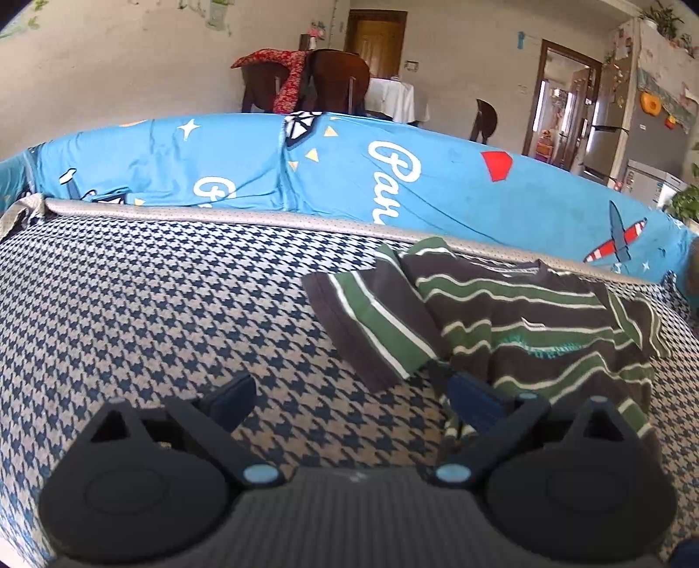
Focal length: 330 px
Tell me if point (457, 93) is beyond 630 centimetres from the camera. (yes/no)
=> No.
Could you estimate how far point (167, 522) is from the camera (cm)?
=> 4.0
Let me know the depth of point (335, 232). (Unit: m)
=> 0.481
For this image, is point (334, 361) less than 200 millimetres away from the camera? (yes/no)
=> No.
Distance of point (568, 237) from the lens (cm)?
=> 49.3
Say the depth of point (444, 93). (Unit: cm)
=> 329.6
